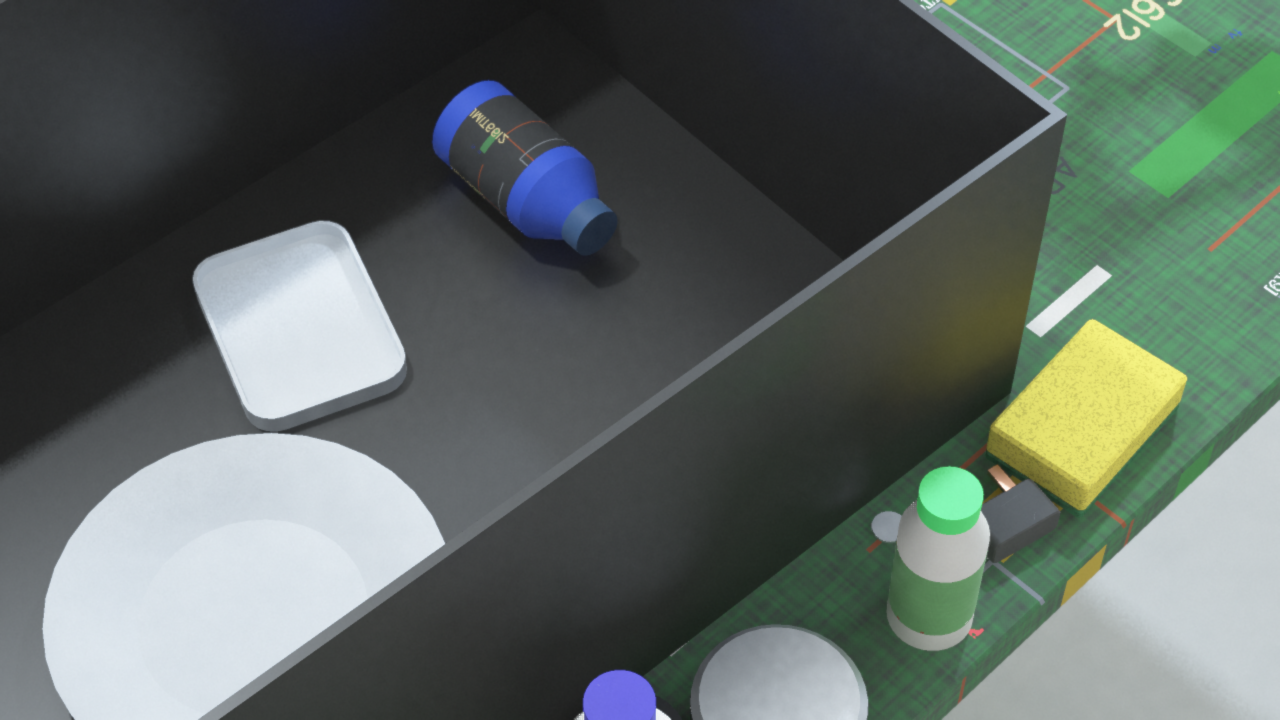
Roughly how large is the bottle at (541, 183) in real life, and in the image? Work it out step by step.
True span ≈ 12.1 cm
Opposite edges: (450, 102), (606, 241)
Apparent span = √((606 − 450)² + (241 − 102)²) = 209 px
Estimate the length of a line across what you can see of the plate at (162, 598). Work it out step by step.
True span ≈ 19.4 cm
Opposite edges: (52, 677), (365, 455)
Apparent span = √((365 − 52)² + (677 − 455)²) = 384 px
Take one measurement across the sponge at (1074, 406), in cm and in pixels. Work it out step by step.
True span ≈ 6.6 cm
Opposite edges: (1038, 374), (1133, 458)
Apparent span = √((1133 − 1038)² + (458 − 374)²) = 127 px
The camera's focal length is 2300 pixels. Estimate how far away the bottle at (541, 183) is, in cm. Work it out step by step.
Distance from the camera = focal length × true span / apparent span = 2300 × 12.1 / 209 = 133.2 cm
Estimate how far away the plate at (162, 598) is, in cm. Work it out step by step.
Distance from the camera = focal length × true span / apparent span = 2300 × 19.4 / 384 = 116.2 cm
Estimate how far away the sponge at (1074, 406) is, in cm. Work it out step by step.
Distance from the camera = focal length × true span / apparent span = 2300 × 6.6 / 127 = 119.5 cm
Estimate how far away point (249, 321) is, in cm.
127.4
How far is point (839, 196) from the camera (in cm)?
126.4
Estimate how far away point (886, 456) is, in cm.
118.2
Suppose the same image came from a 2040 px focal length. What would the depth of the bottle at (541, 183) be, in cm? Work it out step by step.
Distance from the camera = focal length × true span / apparent span = 2040 × 12.1 / 209 = 118.1 cm
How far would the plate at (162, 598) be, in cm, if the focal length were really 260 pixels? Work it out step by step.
Distance from the camera = focal length × true span / apparent span = 260 × 19.4 / 384 = 13.1 cm
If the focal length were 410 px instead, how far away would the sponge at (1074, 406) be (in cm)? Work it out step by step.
Distance from the camera = focal length × true span / apparent span = 410 × 6.6 / 127 = 21.3 cm
